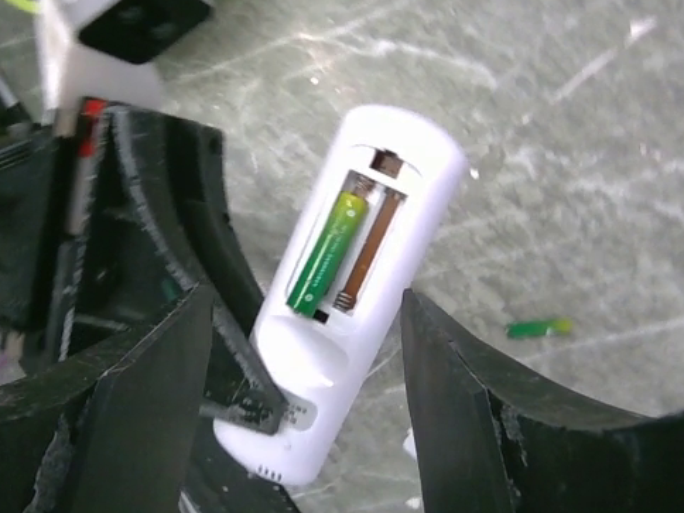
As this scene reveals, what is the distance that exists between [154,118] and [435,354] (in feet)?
0.49

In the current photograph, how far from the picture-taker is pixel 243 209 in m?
0.43

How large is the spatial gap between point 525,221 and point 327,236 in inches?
10.01

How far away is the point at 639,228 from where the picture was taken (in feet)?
1.33

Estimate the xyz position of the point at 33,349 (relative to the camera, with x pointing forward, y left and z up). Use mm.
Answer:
(202, 114, -35)

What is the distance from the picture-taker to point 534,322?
40.3 centimetres

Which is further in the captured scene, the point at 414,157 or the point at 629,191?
the point at 629,191

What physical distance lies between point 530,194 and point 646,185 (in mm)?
82

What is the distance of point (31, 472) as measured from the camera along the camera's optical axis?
0.06 m

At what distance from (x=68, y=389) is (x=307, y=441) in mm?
147

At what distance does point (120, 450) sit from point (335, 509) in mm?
366

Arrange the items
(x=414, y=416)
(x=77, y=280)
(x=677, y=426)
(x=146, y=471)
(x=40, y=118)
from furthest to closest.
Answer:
(x=40, y=118), (x=77, y=280), (x=414, y=416), (x=146, y=471), (x=677, y=426)

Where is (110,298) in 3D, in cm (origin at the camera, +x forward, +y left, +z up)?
(20.1, 8.5, -1.6)

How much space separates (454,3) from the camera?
1.390ft

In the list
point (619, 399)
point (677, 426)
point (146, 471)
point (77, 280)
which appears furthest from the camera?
point (619, 399)

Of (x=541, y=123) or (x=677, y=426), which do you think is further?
(x=541, y=123)

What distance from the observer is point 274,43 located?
1.430ft

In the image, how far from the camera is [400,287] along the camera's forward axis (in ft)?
0.68

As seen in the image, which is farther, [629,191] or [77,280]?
[629,191]

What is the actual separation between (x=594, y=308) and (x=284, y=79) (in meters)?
0.29

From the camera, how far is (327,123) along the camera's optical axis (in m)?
0.43

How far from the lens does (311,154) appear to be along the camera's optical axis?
1.407ft

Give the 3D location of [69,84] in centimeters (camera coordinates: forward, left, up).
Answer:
(18.7, 9.5, 6.0)
